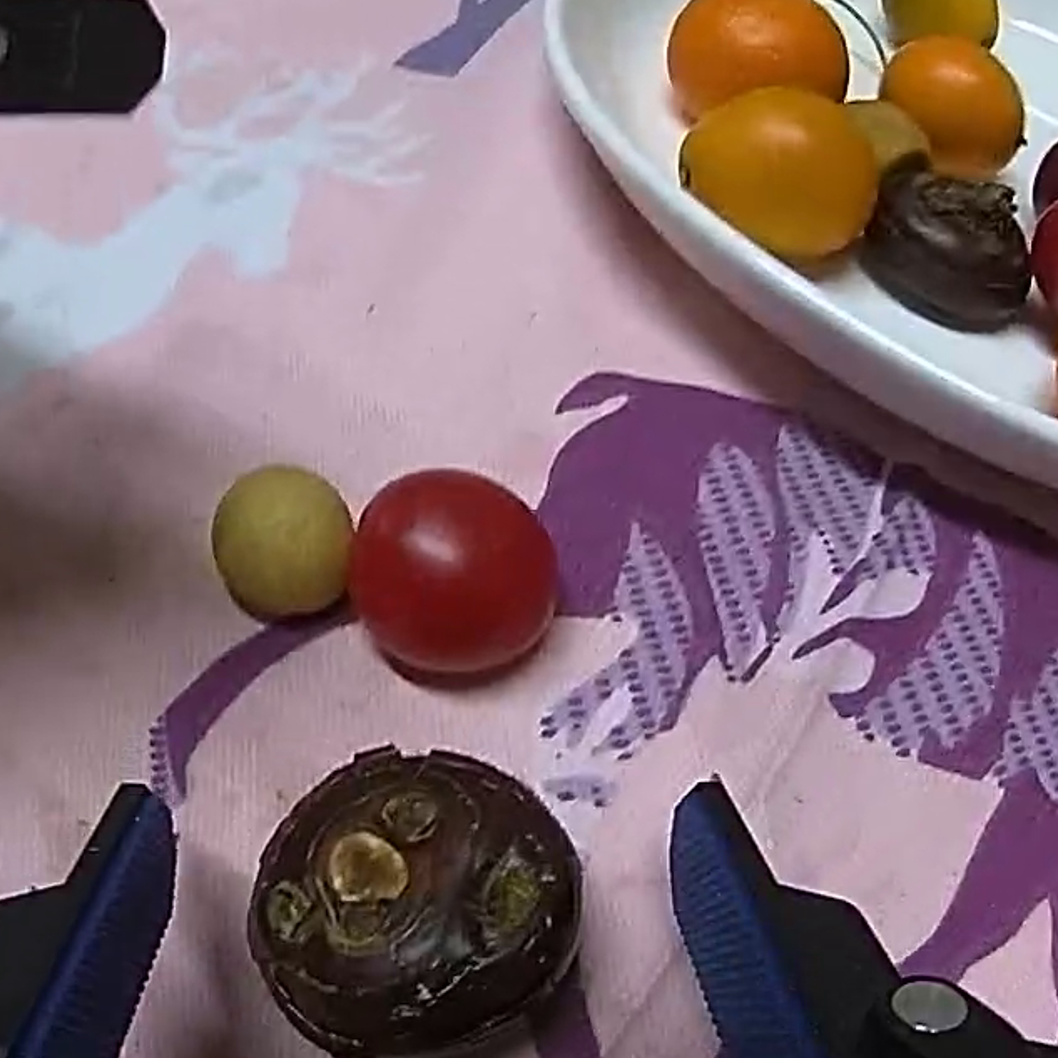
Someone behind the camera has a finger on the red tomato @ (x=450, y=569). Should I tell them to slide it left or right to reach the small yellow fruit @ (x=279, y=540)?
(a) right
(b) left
(b)

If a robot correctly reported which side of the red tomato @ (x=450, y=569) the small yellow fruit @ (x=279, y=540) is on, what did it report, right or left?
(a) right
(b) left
(b)

